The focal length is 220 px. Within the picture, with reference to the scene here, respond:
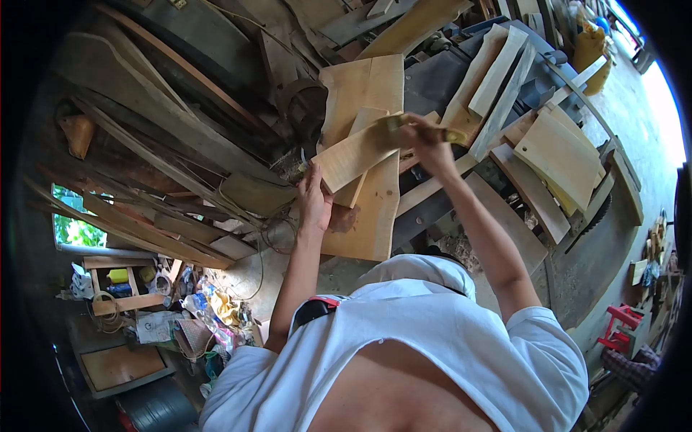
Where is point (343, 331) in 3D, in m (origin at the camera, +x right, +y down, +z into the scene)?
(-0.009, 0.112, 0.198)

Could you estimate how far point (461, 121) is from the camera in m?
0.476

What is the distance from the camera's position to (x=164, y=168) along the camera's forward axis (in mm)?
872

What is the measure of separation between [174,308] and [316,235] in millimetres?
2450

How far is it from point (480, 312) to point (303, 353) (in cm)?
17.2

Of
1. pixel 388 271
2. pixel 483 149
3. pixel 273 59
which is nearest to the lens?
pixel 388 271

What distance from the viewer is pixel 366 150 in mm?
444

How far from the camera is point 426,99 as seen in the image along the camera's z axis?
1.705 feet

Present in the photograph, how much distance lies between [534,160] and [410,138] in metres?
0.311

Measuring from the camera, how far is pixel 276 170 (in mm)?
1525

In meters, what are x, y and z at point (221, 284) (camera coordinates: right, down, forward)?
(-1.156, 0.584, 1.643)

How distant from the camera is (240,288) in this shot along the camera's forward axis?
5.304 feet

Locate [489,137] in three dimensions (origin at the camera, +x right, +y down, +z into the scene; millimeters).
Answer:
(341, -202, 451)

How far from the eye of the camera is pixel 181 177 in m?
0.970

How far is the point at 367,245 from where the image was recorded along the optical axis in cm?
49.9

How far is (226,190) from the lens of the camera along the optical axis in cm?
113.5

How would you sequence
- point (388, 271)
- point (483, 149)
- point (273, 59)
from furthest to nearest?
point (273, 59), point (483, 149), point (388, 271)

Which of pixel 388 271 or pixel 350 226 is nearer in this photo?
pixel 388 271

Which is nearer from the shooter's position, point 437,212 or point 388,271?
point 388,271

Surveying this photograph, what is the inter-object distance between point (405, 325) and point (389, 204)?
1.102 feet

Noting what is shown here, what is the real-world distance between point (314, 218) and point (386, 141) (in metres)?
0.205

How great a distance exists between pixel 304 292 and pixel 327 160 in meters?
0.248

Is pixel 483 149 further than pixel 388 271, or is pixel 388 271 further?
pixel 483 149
